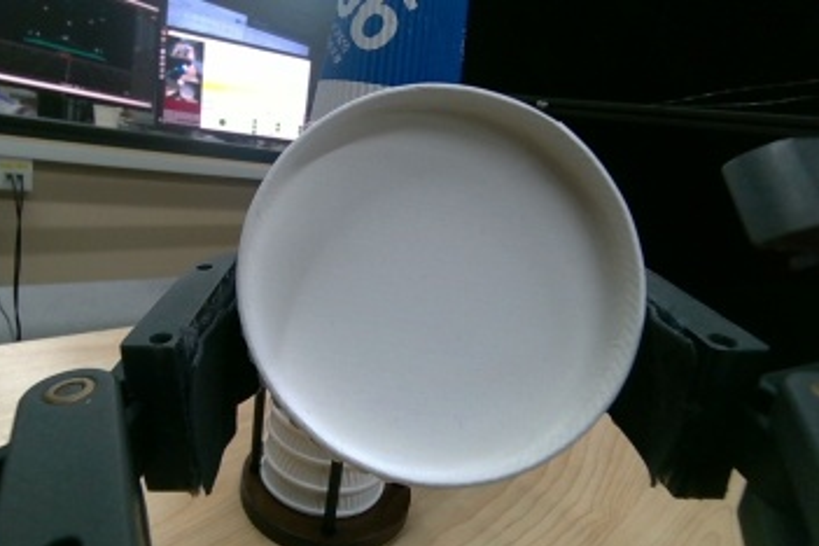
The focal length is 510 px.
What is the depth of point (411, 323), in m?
0.083
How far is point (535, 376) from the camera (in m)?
0.081
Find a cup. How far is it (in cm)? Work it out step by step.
Position in the image: (439, 281)
Edge pixels: (236, 284), (645, 284)
Size in pixels = 645 − 236 = 409 px
Actual size ≈ 6.3 cm
Distance = focal length × actual size / size in pixels = 510 × 6.3 / 409 = 7.9 cm
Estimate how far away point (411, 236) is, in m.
0.085
